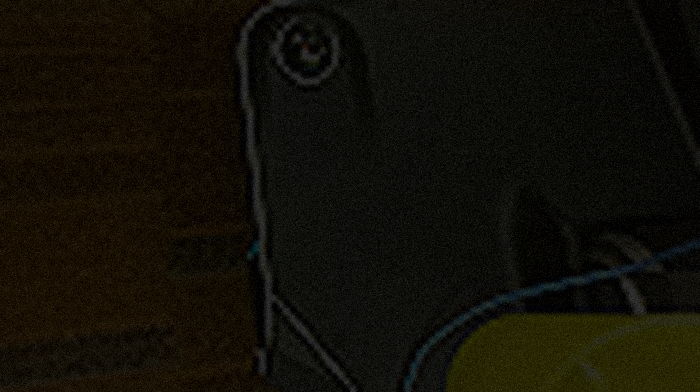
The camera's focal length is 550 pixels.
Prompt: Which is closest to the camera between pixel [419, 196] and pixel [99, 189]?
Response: Pixel [419, 196].

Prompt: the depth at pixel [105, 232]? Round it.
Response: 70 cm.

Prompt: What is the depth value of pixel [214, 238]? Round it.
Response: 71 cm.

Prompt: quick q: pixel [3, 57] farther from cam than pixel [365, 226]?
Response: Yes.

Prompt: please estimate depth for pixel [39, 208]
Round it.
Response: 70 cm.

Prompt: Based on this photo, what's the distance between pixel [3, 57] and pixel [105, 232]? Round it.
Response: 25 cm.

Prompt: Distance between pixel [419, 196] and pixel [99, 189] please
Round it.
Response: 45 cm.

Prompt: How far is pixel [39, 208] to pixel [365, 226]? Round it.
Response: 47 cm.

